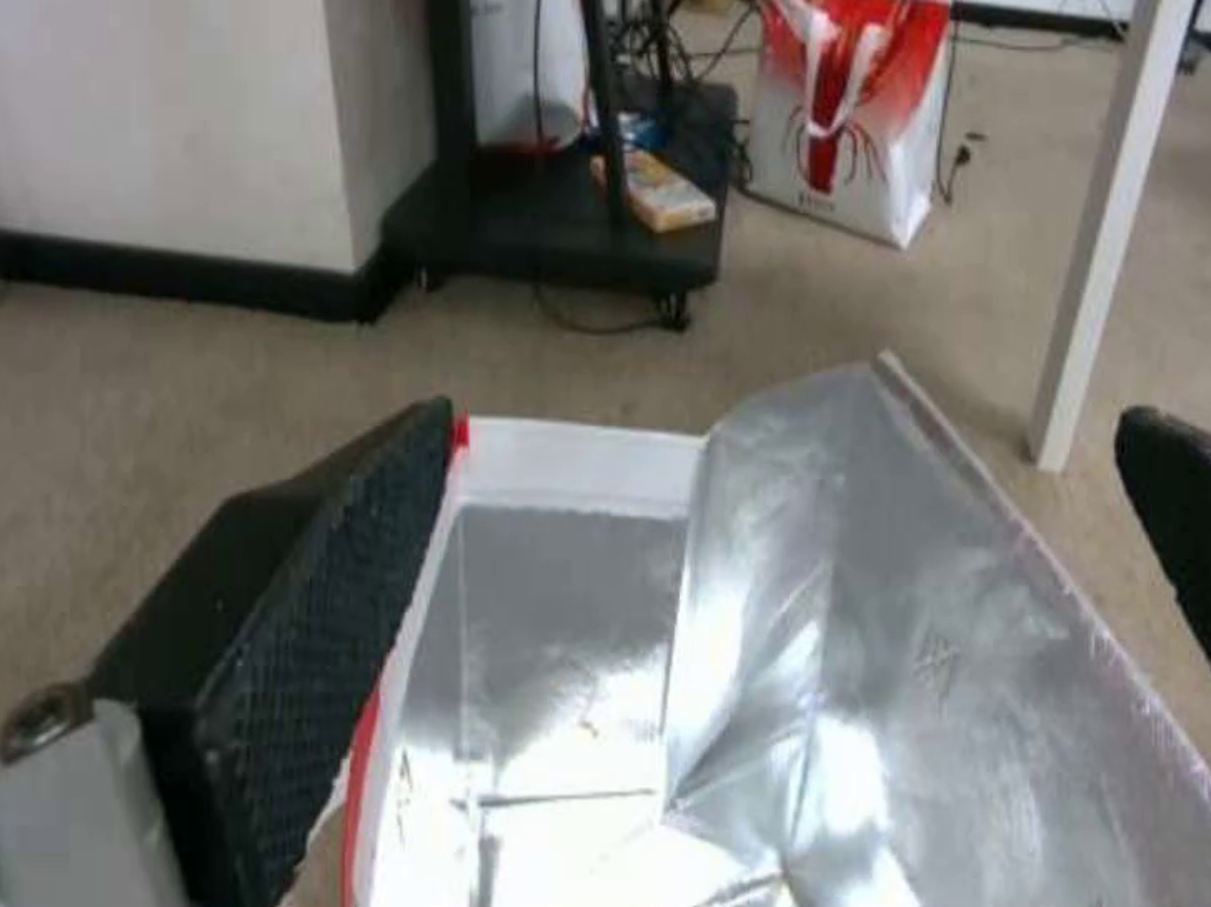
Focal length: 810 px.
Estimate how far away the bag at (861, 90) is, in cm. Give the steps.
True span ≈ 27.8 cm
Edges: (758, 79), (942, 99)
Span in the image = √((942 − 758)² + (99 − 79)²) = 185 px
Distance = focal length × true span ÷ span in the image = 810 × 27.8 ÷ 185 = 121.7 cm
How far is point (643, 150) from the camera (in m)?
1.179
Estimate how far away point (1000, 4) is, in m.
2.684
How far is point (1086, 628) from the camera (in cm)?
25.9
